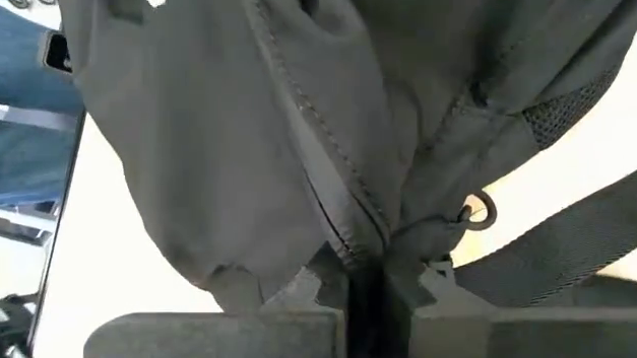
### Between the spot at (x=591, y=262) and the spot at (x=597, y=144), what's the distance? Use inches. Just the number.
2.3

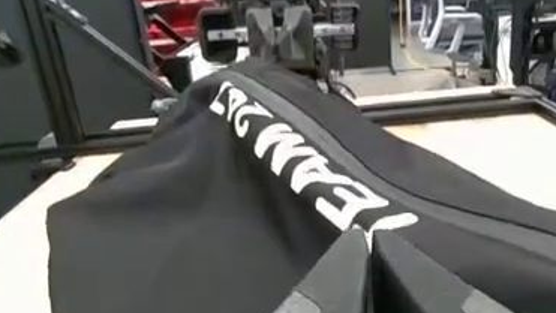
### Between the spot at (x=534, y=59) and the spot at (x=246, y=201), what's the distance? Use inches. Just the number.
99.2

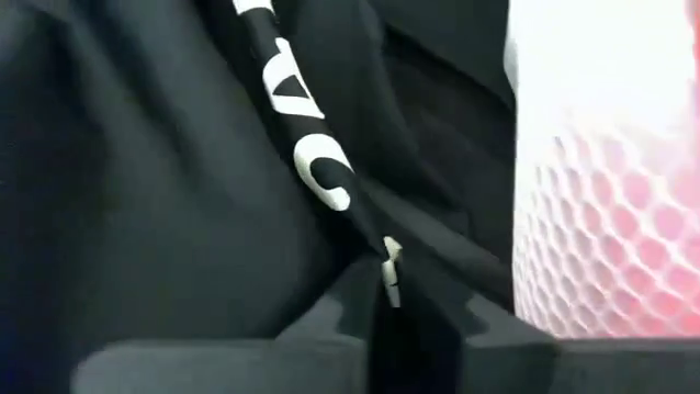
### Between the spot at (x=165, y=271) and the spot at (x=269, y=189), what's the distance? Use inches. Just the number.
1.6

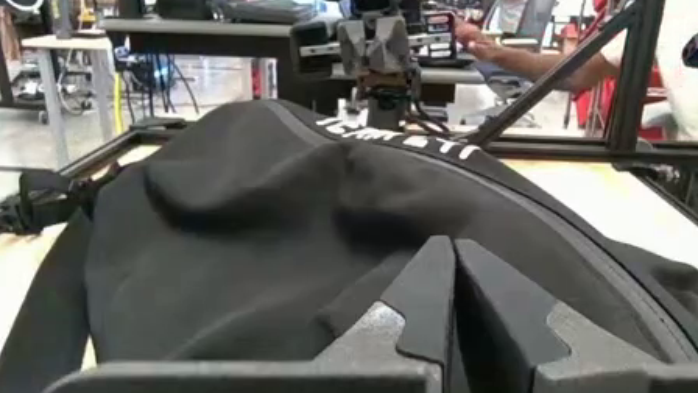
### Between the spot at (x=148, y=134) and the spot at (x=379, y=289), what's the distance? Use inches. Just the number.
28.0

